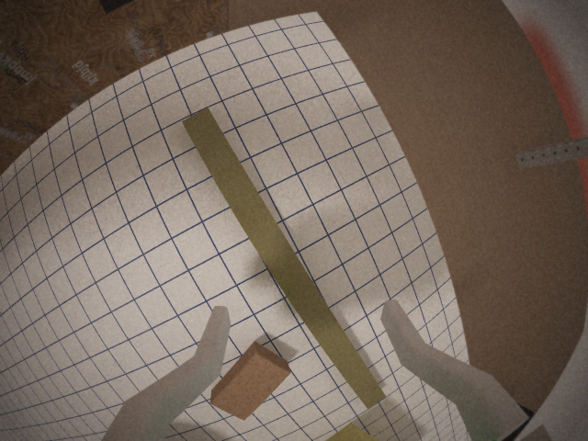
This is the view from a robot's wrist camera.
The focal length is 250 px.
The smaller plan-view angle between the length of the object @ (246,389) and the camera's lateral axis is 51°.
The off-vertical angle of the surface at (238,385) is 90°.
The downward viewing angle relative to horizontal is 78°.
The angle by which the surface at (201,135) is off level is 0°.
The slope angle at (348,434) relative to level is 90°.
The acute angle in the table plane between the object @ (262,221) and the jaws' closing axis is 59°.
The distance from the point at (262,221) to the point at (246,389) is 103 mm.
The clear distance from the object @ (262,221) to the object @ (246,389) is 24 mm.
